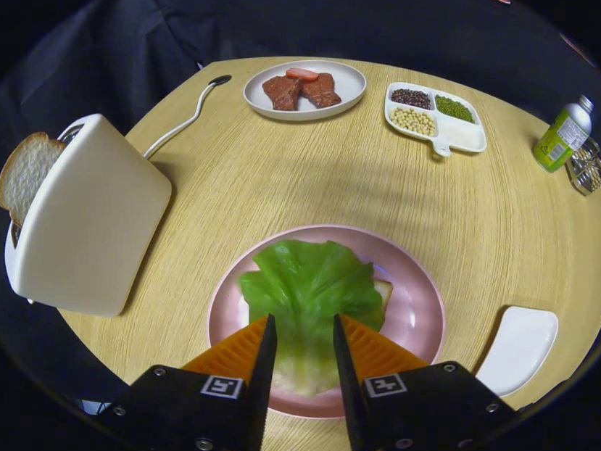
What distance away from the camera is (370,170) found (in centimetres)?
27.1

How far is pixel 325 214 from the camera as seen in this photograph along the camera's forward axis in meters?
0.253

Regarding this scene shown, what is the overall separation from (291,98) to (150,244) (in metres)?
0.312

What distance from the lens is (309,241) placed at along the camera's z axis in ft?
0.697

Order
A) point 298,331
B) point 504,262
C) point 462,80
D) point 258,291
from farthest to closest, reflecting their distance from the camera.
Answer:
point 462,80
point 504,262
point 258,291
point 298,331

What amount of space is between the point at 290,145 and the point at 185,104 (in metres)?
0.312

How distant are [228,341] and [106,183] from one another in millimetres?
198

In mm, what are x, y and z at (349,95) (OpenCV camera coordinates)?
(80, -244, 328)

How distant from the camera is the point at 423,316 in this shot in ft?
0.574

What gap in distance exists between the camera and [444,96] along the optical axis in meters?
0.301

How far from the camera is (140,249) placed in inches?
9.11

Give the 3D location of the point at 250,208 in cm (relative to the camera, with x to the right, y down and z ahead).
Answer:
(-5.8, -2.2, 26.8)

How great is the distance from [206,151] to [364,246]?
275 millimetres

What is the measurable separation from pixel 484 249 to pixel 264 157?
302mm

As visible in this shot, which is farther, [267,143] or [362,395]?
[267,143]

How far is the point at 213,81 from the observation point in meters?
0.435

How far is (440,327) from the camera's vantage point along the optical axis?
15.8 cm

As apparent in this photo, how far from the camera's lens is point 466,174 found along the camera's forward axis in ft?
0.815

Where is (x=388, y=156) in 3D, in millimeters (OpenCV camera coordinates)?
(112, -100, 276)

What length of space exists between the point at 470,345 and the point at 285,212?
10.42 inches

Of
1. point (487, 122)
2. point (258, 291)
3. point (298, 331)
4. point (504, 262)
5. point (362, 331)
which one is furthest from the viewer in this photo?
point (487, 122)

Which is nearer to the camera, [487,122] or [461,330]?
[461,330]

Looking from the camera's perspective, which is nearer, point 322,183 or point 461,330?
point 461,330
